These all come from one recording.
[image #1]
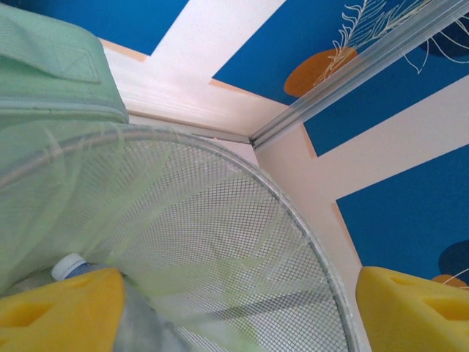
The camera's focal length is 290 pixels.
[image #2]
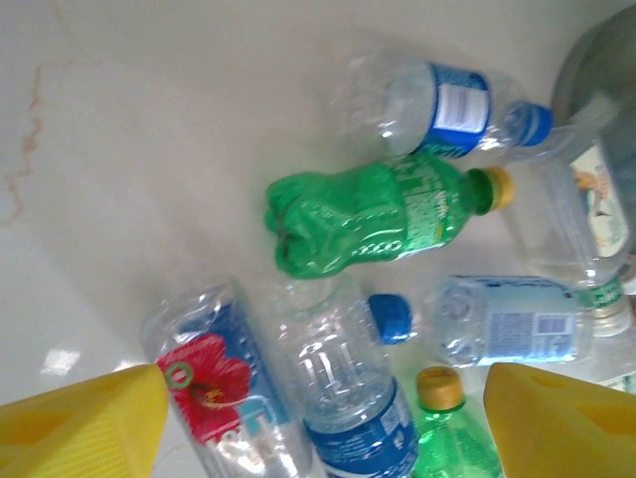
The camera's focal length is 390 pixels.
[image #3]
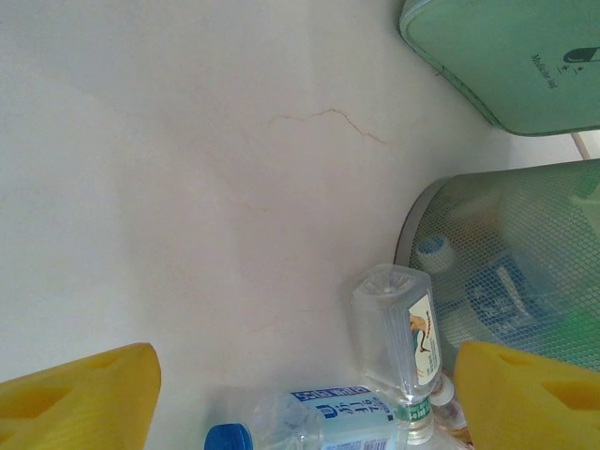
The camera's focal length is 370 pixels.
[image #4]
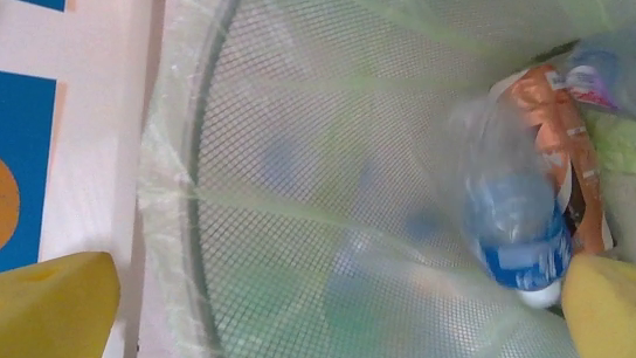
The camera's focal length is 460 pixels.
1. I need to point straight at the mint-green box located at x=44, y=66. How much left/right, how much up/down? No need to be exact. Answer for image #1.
left 139 millimetres, then up 54 millimetres
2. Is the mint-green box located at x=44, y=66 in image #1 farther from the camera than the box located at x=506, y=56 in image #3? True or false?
false
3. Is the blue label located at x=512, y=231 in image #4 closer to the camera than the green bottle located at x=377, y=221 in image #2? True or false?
false
